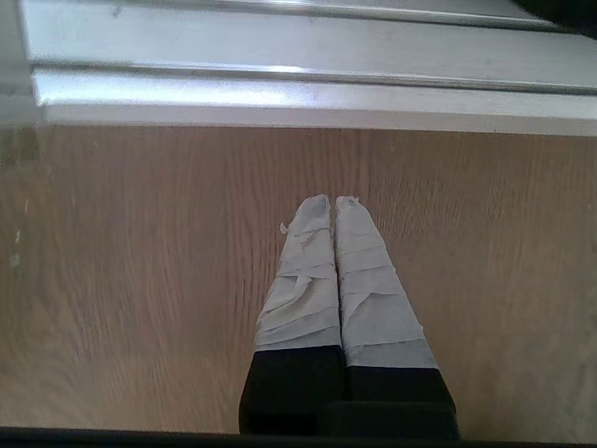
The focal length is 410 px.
What distance is there between the spot at [87, 419] and the silvery door track at [326, 93]? Use inches. Just the number. -> 15.2
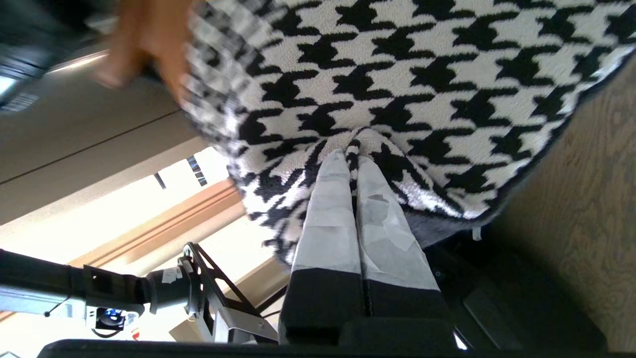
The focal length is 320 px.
What distance is there between the spot at [210, 297] and the spot at [225, 193]? Use inches. Just the number. -> 36.2
